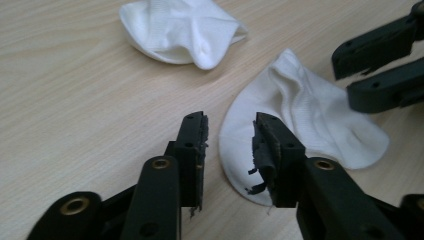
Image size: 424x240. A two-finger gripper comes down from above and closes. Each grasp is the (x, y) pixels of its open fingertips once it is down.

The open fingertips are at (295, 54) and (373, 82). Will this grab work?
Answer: No

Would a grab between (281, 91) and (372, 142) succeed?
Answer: No

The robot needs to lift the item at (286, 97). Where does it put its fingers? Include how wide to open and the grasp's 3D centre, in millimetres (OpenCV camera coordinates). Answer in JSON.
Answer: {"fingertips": [[254, 69], [317, 110]], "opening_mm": 56, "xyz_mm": [55, -23, 163]}

